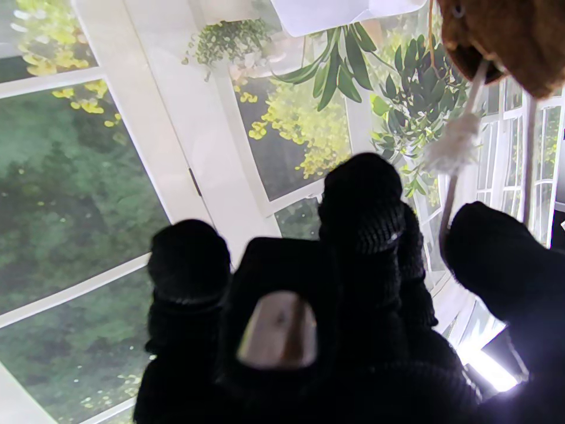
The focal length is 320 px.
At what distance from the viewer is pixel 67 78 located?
13.96 inches

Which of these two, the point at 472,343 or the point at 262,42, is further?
the point at 472,343

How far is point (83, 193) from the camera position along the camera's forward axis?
1.266ft

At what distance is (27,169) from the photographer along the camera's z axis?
36.0 cm

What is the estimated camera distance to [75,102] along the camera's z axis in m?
0.363

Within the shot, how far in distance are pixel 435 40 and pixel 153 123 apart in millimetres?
503

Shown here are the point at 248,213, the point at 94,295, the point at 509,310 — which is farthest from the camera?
the point at 248,213

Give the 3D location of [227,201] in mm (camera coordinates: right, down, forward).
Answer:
(-75, -15, 465)

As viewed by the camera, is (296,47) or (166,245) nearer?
(166,245)

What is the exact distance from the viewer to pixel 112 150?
388 mm

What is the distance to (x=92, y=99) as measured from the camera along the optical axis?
0.368m

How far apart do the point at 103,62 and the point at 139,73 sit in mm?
34

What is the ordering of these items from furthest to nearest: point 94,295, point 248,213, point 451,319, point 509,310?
point 451,319 → point 248,213 → point 94,295 → point 509,310

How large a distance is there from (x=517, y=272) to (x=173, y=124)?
15.70 inches

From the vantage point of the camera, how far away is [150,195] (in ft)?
1.367

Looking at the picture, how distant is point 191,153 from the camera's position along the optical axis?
427mm

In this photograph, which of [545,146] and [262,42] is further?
[545,146]

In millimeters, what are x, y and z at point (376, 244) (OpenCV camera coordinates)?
(26, 9, 87)

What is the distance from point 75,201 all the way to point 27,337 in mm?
155

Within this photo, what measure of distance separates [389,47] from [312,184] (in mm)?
262

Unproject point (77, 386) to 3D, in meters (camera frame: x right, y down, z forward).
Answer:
(-0.240, 0.206, 0.414)

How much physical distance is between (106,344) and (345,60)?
0.505m

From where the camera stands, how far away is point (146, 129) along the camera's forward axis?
1.301ft
